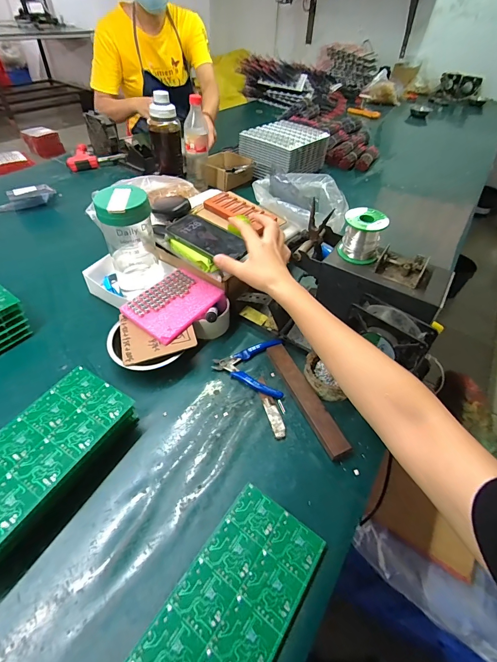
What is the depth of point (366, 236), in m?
0.491
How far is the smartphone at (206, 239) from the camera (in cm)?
58.1
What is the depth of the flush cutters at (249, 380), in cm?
53.2
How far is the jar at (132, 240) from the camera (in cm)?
58.3
